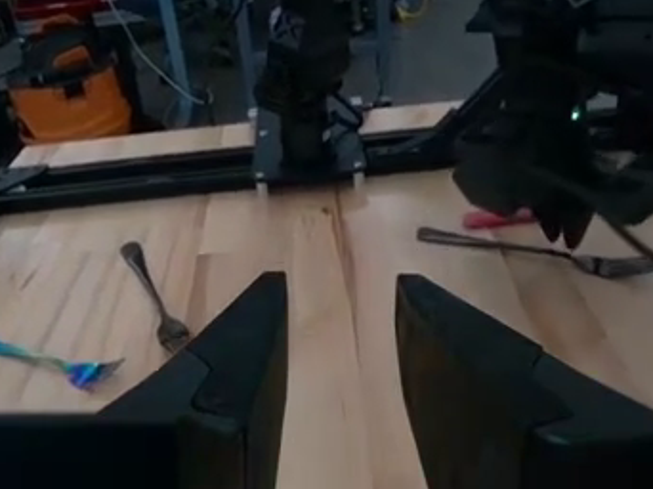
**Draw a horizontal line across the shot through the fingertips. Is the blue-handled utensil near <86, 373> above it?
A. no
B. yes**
A. no

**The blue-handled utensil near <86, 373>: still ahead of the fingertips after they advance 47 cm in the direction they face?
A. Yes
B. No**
B. No

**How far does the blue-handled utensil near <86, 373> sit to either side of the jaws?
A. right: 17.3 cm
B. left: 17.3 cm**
B. left: 17.3 cm

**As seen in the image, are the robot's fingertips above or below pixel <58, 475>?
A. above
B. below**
A. above

